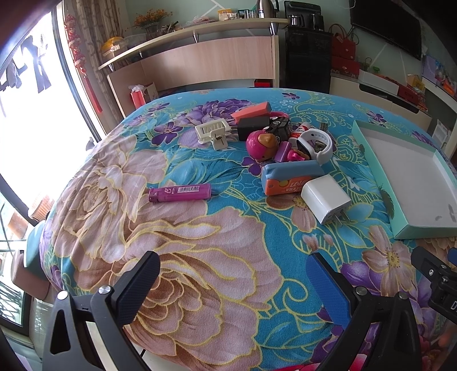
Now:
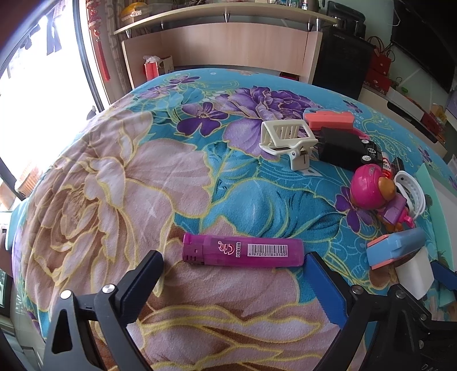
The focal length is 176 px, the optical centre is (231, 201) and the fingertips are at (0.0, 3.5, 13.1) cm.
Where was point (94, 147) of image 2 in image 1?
[102, 161]
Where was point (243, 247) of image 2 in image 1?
[176, 189]
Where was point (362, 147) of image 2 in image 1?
[268, 123]
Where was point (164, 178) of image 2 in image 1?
[143, 169]
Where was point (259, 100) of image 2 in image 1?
[206, 112]
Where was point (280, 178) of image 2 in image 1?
[205, 156]
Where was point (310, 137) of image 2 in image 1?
[224, 127]
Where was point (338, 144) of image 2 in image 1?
[245, 126]
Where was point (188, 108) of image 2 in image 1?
[158, 128]
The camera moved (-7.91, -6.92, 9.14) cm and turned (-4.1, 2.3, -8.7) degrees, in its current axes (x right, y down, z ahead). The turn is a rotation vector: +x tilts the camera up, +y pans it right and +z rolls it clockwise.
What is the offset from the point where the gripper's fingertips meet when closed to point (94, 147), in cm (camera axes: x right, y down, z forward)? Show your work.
Match in image 1: (102, 161)
Lens distortion: too large to triangulate
Depth by eye ≈ 16.6 cm
Right of the camera ≈ -17.6 cm
Down from the camera ≈ -6.9 cm
From the fingertips = (right, down, depth) - fingertips = (-17.6, -6.9, 16.6) - (0.0, 3.5, 13.1) = (-17.6, -10.4, 3.5) cm
Between the fingers? no
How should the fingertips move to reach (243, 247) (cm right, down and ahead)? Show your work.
Match in image 1: (176, 189)
Lens distortion: small
With the camera's turn undone = (176, 189) rotated by (4.1, -2.3, 8.7) degrees = (171, 167)
Parallax in y = 167 - 247 = -80 px
Pixels from centre = 167 - 201 = -34 px
Depth = (focal length × move down - pixels from centre × move ahead) / parallax = (176 × (-6.92) - (-34) × 9.14) / (-80) = (-1217.92 - (-310.76)) / (-80) = -907.16 / (-80) = 11.3 cm
Right of the camera = (x - centre x) × depth / focal length = (243 - 231) × 11.3 / 176 = 0.8 cm
Down from the camera = (y - centre y) × depth / focal length = (247 - 201) × 11.3 / 176 = 3.0 cm
From the fingertips = (right, down, depth) - fingertips = (0.8, 3.0, 11.3) - (0.0, 3.5, 13.1) = (0.8, -0.5, -1.8) cm
Between the fingers? yes
